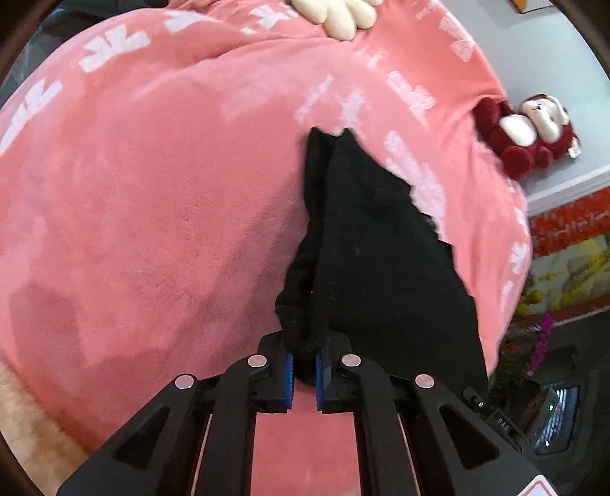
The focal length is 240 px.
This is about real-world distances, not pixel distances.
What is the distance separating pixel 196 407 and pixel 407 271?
224mm

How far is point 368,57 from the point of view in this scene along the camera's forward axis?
0.611m

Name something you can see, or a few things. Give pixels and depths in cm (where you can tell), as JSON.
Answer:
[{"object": "pink blanket", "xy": [152, 190], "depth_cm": 14.7}, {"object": "red-and-cream plush toy", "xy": [530, 133]}, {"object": "cream flower cushion", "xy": [339, 19]}, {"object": "black garment", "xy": [381, 260], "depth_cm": 21.1}]

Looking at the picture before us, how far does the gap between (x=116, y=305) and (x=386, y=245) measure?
23.3cm

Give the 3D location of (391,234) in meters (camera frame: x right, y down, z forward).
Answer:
(0.089, -0.023, 0.232)

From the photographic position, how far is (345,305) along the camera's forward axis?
176 millimetres

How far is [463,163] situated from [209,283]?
0.950 metres

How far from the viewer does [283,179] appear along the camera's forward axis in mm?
204

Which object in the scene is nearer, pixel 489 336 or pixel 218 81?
pixel 218 81

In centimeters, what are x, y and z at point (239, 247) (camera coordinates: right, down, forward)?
(-4.8, -0.7, 17.0)

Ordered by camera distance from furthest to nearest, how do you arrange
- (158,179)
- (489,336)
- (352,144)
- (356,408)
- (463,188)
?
(463,188) → (489,336) → (352,144) → (158,179) → (356,408)

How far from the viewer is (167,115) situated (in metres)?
0.168

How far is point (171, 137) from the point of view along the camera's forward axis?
0.538 ft

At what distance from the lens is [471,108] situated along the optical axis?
2.380 ft

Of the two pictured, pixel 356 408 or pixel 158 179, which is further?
pixel 158 179

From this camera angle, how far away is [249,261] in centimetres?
17.1

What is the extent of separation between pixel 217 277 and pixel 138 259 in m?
0.060

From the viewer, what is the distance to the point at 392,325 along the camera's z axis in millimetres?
203
